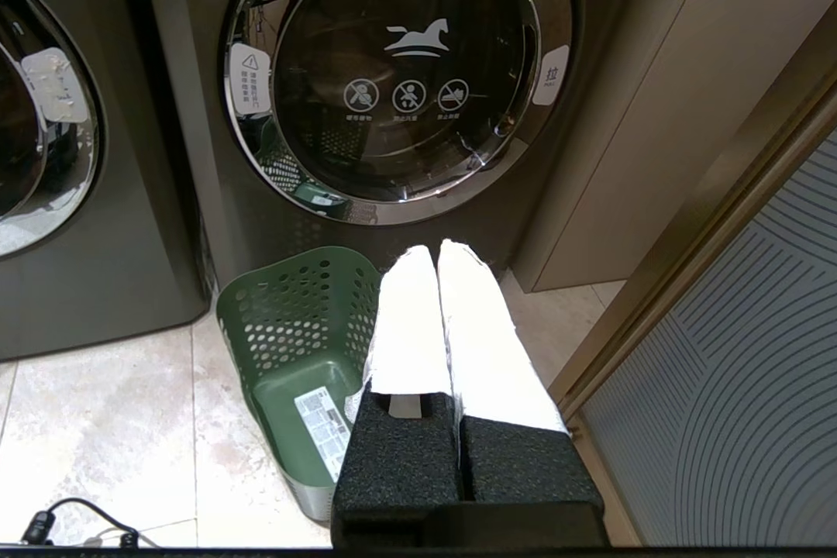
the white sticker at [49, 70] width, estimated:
6.0 cm.
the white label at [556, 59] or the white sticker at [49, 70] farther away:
The white label.
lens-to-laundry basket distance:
93.7 cm.
